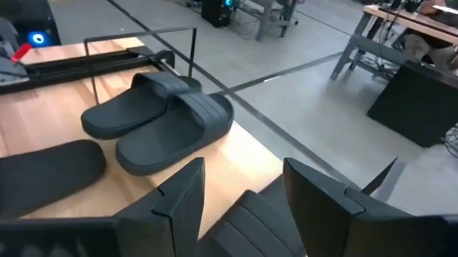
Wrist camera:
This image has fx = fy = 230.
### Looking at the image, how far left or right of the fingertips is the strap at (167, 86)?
Just about 120mm to the left.

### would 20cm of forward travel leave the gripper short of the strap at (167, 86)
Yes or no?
yes

